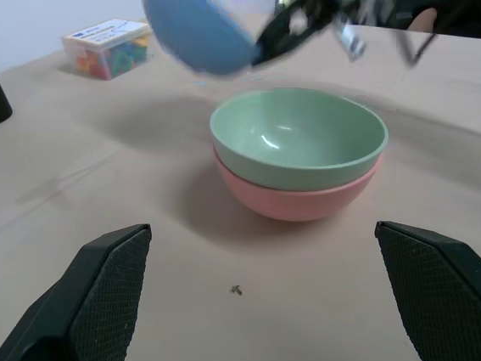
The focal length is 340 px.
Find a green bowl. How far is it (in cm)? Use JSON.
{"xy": [293, 139], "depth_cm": 33.6}
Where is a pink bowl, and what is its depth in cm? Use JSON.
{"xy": [287, 205], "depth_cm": 24.4}
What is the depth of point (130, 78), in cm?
54.7
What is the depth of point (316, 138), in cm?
32.6
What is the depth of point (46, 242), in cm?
29.5
